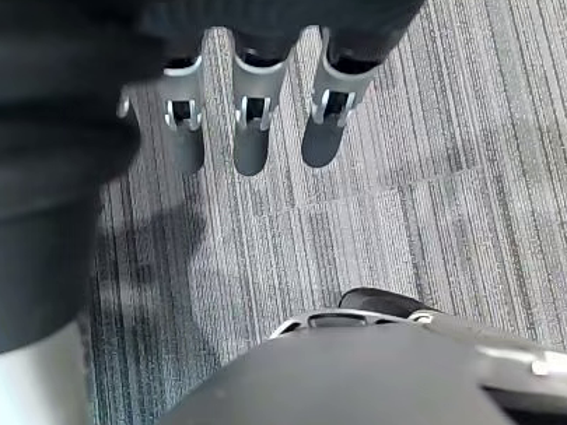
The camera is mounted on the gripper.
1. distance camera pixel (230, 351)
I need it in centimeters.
It's roughly 56.0 centimeters from the lens.
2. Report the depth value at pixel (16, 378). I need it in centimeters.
Estimated at 5.7 centimeters.
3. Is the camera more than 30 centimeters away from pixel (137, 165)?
yes
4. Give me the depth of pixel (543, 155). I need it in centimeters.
The camera is 57.3 centimeters from pixel (543, 155).
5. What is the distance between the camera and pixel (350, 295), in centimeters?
Pixel (350, 295) sits about 55.1 centimeters away.
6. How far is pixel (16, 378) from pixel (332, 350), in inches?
It comes to 3.2 inches.
